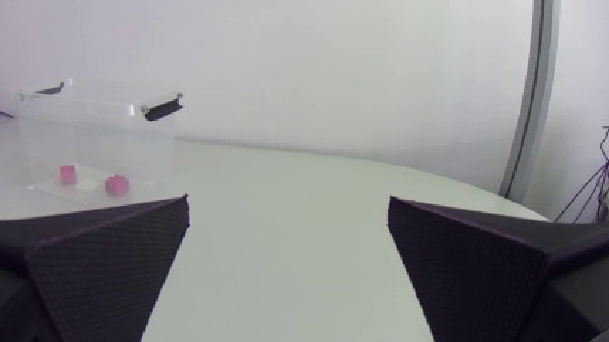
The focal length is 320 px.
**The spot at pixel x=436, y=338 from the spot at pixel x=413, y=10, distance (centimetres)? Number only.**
81.3

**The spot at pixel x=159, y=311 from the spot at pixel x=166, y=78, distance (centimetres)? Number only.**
63.0

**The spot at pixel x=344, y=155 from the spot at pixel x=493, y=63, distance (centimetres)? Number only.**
50.9

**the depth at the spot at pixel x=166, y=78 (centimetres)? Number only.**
74.8

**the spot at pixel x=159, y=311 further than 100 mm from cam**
yes

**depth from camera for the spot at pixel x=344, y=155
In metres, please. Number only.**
0.850

